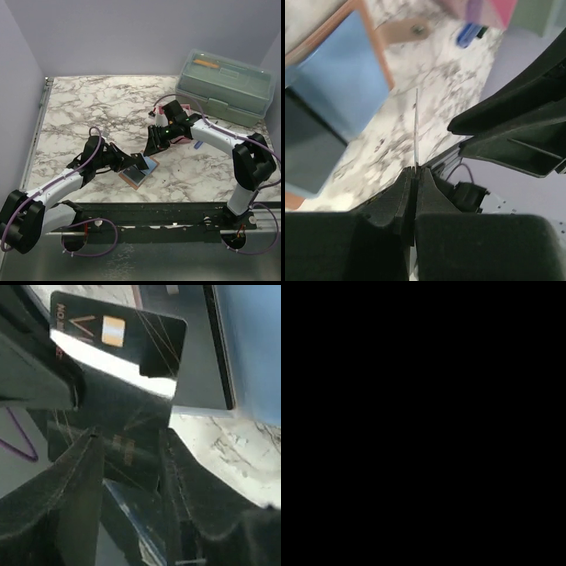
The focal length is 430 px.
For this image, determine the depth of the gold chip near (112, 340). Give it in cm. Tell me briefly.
Estimated at 16.4 cm.
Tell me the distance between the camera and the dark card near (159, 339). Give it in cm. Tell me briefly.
Roughly 15.8 cm.
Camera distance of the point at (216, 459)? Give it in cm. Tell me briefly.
Depth: 29.1 cm.
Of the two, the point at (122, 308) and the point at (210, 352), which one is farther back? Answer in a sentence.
The point at (210, 352) is deeper.
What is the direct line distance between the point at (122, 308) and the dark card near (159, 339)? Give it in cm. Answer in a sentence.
They're about 1.8 cm apart.
